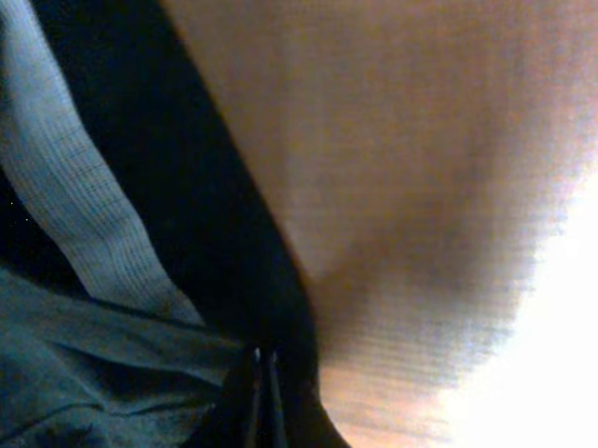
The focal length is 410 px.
What's the distance to the spot at (317, 21) from the camera position? Measure in cm. No need to be exact. Answer in JSON.
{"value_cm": 7}

How far off is the spot at (476, 366) from the spot at (275, 227)? Measure in cm. No need to be exact. Answer in JSON.
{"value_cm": 5}

From where this photo was taken, how far away is the spot at (10, 75)? Measure in cm. No need to be exact. Answer in JSON.
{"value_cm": 9}

At what distance from the camera does the spot at (0, 120) appear? Measure in cm. No need to be exact. Answer in JSON.
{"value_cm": 9}

Can you measure the spot at (0, 120) to the spot at (267, 283)? Measure in cm. No need to be exact. Answer in JSON.
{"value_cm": 8}

